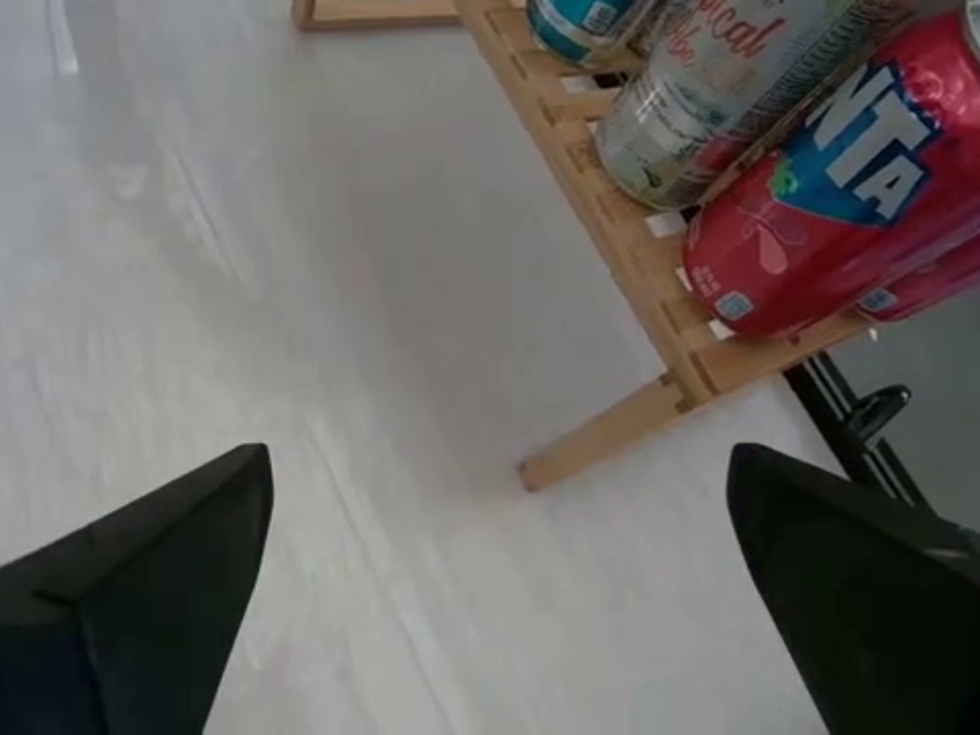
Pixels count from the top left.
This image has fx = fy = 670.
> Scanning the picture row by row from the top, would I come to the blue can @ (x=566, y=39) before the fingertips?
yes
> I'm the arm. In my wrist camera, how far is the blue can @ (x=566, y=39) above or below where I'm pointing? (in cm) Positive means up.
9.0
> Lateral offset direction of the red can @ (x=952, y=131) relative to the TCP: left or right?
right
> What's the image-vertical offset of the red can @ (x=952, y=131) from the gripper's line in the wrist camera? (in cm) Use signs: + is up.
5.3
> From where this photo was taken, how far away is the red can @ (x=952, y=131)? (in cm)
18.3
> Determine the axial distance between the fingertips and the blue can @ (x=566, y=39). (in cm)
24.0
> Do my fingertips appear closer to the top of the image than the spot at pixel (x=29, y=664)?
yes
